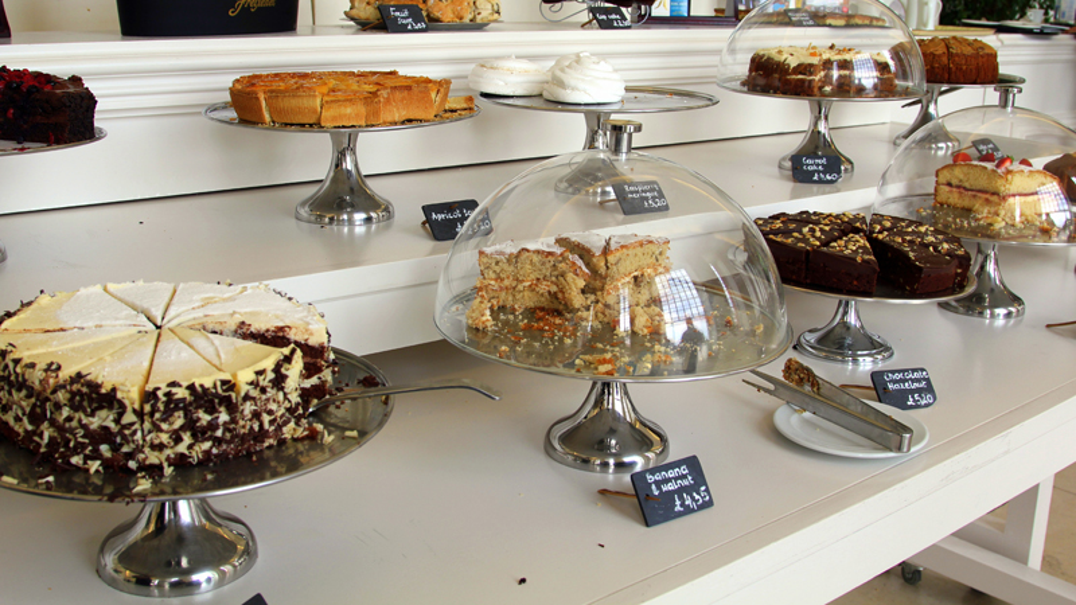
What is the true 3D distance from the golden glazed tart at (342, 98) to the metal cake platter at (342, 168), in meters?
I'd say 0.144 m.
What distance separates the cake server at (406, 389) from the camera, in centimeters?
I'd say 101.2 cm.
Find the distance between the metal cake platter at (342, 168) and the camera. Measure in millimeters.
Approximately 1505 mm.
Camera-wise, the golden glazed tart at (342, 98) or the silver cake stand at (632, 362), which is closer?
The silver cake stand is in front.
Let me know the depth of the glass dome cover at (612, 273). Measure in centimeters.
About 116.5 cm from the camera.
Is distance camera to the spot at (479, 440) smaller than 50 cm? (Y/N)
N
